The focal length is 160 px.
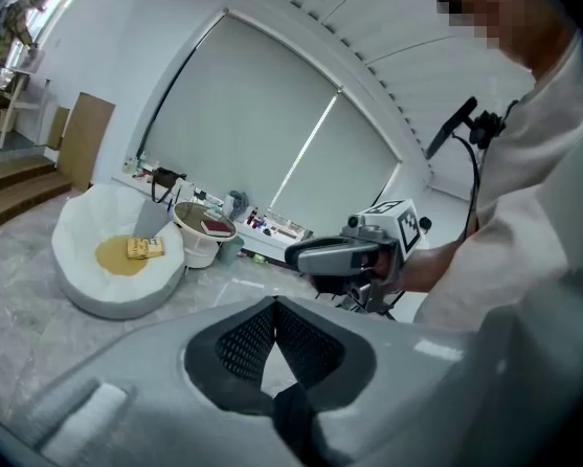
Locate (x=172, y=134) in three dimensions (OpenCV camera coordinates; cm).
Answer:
(-133.4, -110.1, 129.3)

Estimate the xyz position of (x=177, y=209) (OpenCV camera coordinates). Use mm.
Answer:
(-955, -186, 1126)

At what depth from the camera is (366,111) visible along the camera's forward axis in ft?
6.094

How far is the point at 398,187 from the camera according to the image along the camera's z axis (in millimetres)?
2640

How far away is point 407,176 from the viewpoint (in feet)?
8.699

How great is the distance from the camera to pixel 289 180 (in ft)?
6.680

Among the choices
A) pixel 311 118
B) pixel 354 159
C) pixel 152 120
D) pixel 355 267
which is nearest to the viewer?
pixel 355 267

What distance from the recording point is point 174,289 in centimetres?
101.0

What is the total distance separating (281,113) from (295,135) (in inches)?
13.00

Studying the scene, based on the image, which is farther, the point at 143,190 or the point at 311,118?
the point at 311,118

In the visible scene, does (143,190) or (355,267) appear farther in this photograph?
(143,190)

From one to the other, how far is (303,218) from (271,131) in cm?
129.4

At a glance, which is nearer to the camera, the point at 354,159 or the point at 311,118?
the point at 311,118

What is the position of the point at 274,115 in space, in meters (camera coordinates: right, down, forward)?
(-0.184, -1.412, 1.593)

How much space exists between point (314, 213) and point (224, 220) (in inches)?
54.86

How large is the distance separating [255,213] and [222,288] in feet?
3.289

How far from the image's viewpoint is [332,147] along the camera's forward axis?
202.2 cm

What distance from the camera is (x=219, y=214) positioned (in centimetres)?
154.3

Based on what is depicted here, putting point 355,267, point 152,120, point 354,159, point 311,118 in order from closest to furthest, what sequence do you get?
point 355,267 → point 152,120 → point 311,118 → point 354,159

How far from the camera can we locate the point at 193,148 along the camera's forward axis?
4.749ft

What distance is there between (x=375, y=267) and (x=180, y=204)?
5.172ft

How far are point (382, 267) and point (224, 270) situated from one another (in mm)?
1651

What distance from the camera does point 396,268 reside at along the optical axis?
190 millimetres
